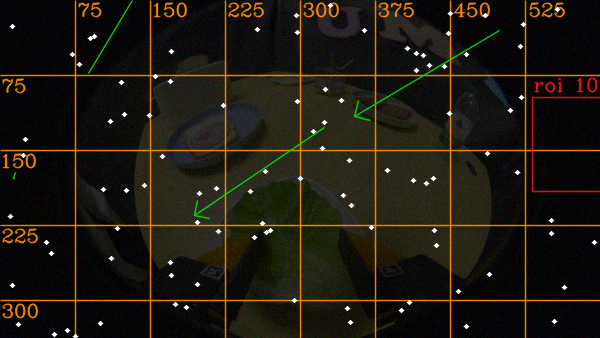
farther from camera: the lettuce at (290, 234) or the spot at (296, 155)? The spot at (296, 155)
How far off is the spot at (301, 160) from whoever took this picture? 24.4 centimetres
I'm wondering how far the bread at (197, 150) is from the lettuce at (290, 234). 21.8 centimetres
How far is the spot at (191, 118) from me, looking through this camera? 26.1 centimetres
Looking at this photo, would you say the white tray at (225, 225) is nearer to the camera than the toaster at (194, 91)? Yep
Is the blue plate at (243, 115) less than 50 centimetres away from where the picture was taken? Yep
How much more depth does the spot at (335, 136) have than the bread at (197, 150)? 7.2 centimetres
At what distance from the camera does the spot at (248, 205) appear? 16.0 centimetres
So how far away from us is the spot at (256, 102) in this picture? 38.7 centimetres
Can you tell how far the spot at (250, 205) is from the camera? 16.0 centimetres
